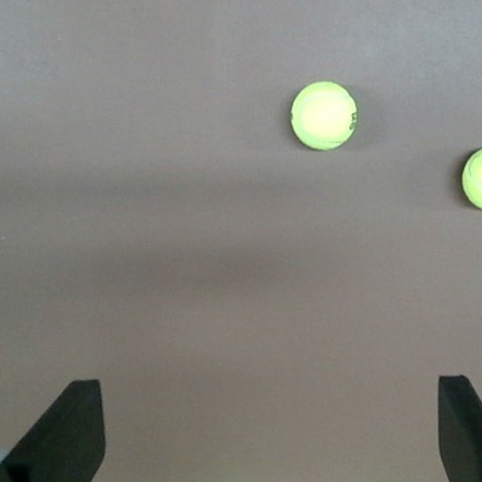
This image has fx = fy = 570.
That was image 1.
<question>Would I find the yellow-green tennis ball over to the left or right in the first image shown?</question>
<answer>right</answer>
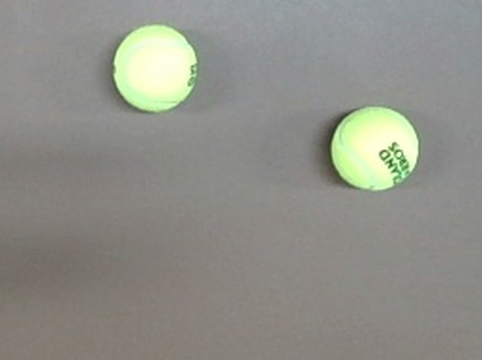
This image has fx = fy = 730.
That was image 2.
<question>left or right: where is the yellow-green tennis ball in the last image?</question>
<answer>left</answer>
